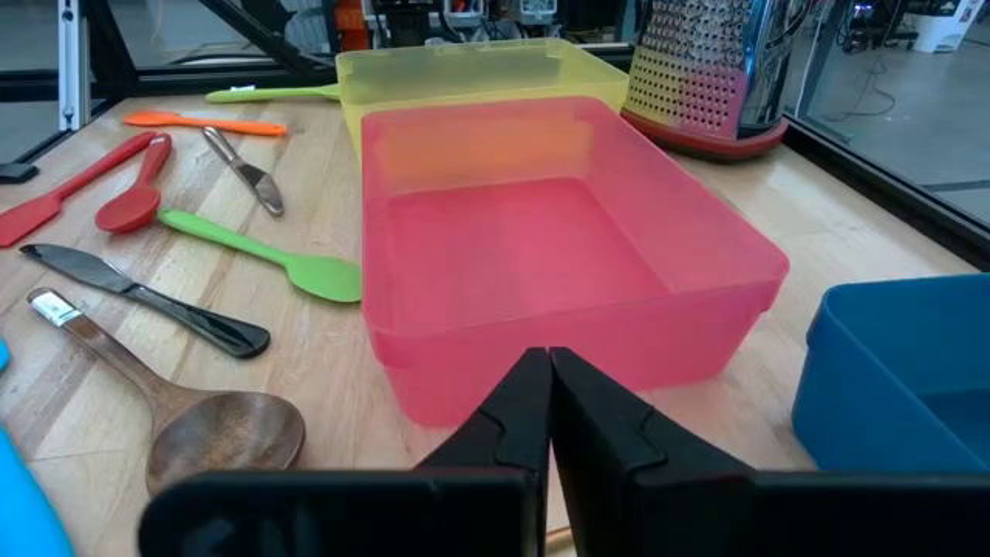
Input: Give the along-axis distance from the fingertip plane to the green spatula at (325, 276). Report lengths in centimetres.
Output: 21.1 cm
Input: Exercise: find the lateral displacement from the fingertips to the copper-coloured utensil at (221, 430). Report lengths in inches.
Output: 5.2 in to the left
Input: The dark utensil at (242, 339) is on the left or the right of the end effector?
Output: Left
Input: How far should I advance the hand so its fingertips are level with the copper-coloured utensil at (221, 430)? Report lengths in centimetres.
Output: 8.4 cm
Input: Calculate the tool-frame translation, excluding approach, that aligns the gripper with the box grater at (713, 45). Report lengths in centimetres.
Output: 17.4 cm to the right and 9.4 cm up
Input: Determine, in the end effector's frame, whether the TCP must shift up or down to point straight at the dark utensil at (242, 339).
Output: Down
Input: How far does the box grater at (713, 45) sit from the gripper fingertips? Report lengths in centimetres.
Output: 42.5 cm
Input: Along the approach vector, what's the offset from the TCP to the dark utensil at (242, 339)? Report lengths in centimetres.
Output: 15.0 cm
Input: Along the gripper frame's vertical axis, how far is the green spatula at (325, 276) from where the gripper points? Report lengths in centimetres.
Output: 5.7 cm down
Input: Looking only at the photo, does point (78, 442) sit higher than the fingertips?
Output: No
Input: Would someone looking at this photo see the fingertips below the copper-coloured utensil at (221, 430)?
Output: No
